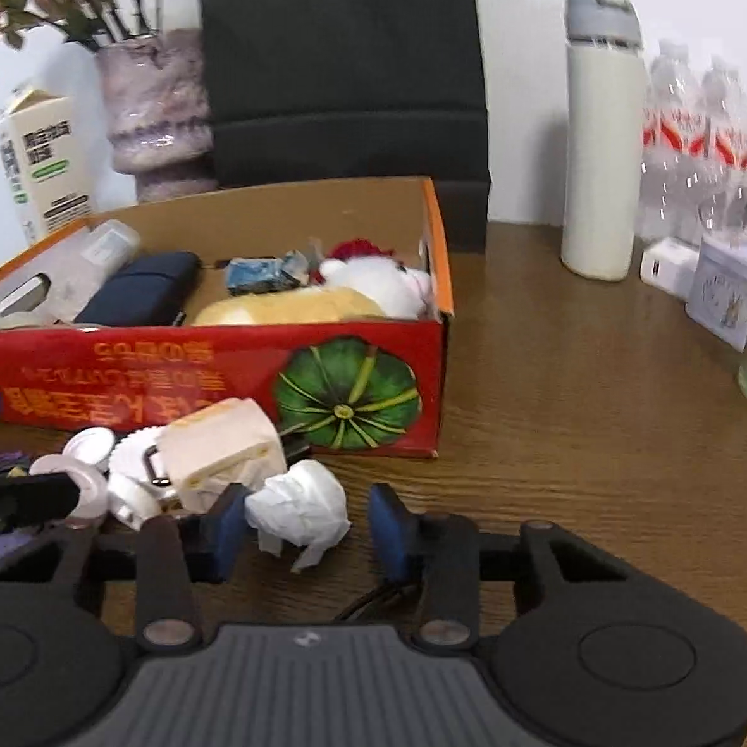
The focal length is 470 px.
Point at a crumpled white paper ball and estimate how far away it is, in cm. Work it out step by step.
Pixel: (302, 509)
Edge pixels: (258, 539), (345, 493)
Apparent size = √((345 - 258)² + (539 - 493)²) = 98 px
Physical size ≈ 3.5 cm
Distance from the camera = focal length × physical size / apparent size = 470 × 3.5 / 98 = 16.8 cm
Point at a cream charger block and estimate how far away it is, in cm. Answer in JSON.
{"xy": [219, 446], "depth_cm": 16.4}
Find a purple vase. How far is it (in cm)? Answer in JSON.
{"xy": [156, 111], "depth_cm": 38.6}
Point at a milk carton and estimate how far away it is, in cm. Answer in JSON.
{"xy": [45, 161], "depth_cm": 37.8}
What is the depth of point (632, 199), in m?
0.278
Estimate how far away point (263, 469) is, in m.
0.170
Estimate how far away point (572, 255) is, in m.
0.328
